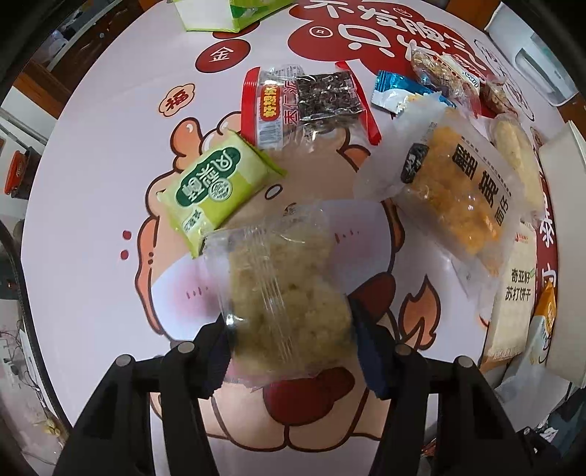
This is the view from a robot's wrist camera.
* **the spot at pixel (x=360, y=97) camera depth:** 11.3 centimetres.
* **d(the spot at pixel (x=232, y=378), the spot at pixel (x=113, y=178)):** 17.9 centimetres.
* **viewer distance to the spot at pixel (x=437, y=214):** 9.5 centimetres.
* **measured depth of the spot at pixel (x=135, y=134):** 14.1 centimetres.
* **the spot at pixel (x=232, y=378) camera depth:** 12.0 centimetres.
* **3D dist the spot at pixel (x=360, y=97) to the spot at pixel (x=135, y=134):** 18.0 centimetres.
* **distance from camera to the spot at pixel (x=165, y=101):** 14.4 centimetres.
